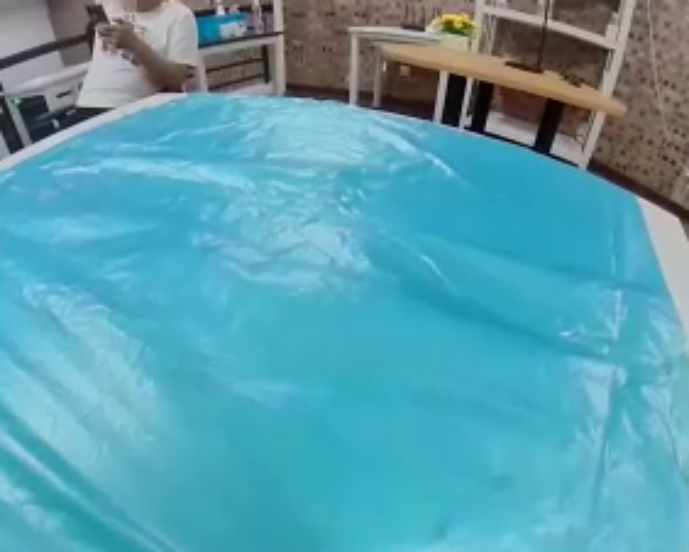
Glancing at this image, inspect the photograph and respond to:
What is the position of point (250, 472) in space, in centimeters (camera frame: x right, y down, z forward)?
(-2.9, 6.4, 10.7)

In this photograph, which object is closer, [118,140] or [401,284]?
[401,284]

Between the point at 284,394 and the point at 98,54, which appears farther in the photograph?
the point at 98,54

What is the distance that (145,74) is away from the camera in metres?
1.332

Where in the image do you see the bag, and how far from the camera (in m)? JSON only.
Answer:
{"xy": [287, 311], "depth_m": 0.173}

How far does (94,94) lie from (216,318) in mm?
1662

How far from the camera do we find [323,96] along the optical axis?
396.3 cm

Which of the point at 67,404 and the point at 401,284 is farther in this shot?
the point at 401,284

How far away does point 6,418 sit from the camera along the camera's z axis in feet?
0.345

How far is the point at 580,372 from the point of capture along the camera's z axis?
16.3 cm

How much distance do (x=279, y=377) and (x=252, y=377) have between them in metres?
0.011

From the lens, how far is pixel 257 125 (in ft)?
1.386

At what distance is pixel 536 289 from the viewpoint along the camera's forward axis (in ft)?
0.686

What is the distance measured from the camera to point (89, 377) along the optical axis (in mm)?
129

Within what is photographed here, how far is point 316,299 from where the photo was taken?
0.596 feet

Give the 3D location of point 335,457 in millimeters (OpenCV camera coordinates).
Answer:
(-1, 60, 116)

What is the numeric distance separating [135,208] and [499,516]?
0.288 metres

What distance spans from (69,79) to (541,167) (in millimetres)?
2318
